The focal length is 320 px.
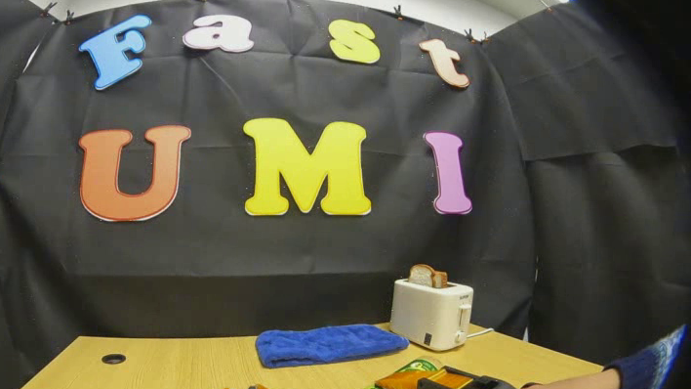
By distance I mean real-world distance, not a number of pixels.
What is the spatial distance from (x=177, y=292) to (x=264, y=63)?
2.529 feet

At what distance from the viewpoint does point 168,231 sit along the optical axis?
1.987 feet

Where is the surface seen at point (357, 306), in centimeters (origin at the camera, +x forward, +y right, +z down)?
(74.2, 4.2, 31.0)

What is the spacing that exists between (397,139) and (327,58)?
1.209ft

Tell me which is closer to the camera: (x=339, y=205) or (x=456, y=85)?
(x=339, y=205)

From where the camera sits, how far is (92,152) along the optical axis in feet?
1.948

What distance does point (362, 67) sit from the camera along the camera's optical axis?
3.262ft

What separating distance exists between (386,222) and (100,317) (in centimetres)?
76.8

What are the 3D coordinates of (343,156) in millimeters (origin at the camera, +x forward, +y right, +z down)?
(834, -2, -113)

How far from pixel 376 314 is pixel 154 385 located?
57.2 cm

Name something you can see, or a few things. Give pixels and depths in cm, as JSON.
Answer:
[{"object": "white toaster", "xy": [430, 314], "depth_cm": 61.5}, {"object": "blue cloth", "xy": [326, 345], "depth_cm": 56.0}]

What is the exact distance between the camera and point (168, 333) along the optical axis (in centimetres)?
54.5

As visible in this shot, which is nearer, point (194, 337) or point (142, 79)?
point (194, 337)

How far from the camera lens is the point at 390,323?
734 mm

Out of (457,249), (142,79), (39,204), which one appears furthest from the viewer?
(457,249)

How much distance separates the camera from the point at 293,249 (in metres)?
0.702

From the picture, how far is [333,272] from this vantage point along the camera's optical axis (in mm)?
721

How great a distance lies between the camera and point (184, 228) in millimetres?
624
